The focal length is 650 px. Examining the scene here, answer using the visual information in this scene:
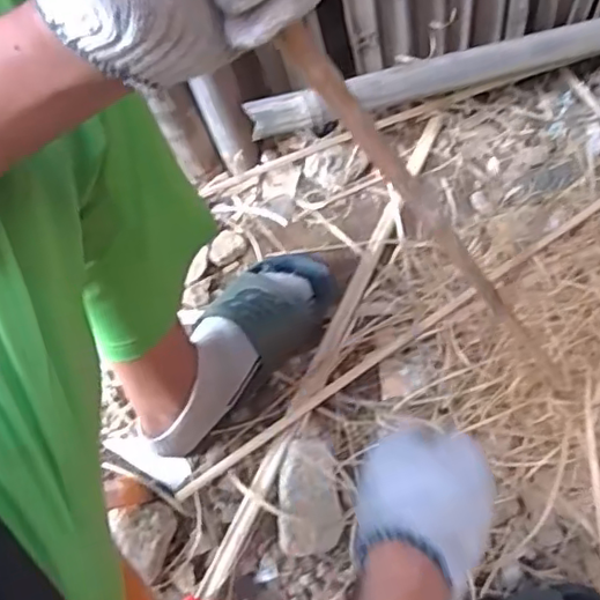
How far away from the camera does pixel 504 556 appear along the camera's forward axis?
692 millimetres

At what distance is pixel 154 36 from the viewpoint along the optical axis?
10.73 inches

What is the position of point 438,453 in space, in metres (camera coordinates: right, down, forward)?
(0.090, 0.099, 0.418)

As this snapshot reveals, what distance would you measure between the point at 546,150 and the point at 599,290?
224mm

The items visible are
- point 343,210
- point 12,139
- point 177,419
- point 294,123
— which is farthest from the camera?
point 343,210

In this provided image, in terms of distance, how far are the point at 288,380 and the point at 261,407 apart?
44mm

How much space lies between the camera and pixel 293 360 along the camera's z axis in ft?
2.63

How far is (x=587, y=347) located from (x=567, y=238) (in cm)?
13.5

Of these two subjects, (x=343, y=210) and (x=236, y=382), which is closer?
(x=236, y=382)

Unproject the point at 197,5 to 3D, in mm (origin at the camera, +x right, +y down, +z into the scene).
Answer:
(-42, -122, 271)

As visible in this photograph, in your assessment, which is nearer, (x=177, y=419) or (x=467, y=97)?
(x=177, y=419)

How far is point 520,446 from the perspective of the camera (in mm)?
688

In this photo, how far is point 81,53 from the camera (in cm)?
28.6

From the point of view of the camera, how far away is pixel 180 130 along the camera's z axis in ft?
2.66

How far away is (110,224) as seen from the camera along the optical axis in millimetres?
514

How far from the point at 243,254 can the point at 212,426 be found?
24.0cm

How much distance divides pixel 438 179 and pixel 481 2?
224 mm

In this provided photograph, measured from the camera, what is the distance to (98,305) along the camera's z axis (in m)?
0.58

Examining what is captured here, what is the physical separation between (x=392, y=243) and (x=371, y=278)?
0.173ft

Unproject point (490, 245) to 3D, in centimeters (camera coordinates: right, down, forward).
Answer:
(23.8, -6.8, 78.7)

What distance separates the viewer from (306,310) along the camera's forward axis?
779 mm

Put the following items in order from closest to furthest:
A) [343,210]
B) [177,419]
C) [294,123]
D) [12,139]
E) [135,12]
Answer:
[135,12] < [12,139] < [177,419] < [294,123] < [343,210]

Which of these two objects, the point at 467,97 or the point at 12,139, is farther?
the point at 467,97
